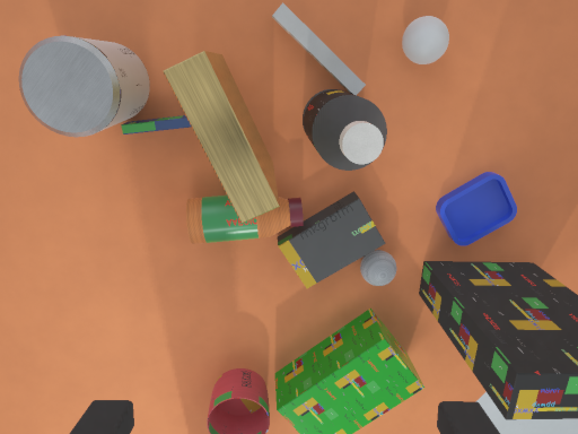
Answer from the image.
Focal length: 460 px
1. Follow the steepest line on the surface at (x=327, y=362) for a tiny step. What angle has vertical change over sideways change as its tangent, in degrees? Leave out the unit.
90
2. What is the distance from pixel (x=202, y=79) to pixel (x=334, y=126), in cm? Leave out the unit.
11
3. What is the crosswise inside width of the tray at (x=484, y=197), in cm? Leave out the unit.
5
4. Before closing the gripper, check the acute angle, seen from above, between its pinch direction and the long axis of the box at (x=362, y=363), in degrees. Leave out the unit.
38
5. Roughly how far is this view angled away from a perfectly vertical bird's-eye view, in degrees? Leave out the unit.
19
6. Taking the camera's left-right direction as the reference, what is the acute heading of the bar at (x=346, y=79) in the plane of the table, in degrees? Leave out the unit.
42
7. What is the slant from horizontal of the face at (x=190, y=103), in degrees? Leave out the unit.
0
